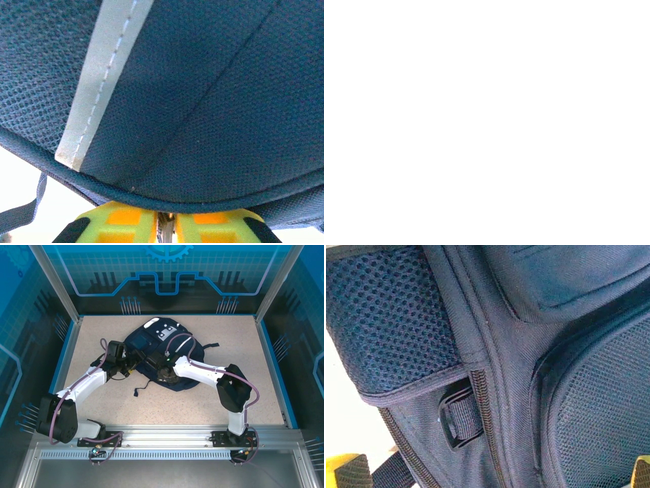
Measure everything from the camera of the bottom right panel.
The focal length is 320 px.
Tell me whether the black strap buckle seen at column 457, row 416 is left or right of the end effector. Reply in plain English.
Left, I think.
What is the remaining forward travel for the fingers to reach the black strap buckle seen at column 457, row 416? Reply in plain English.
I'd say 0.054 m.
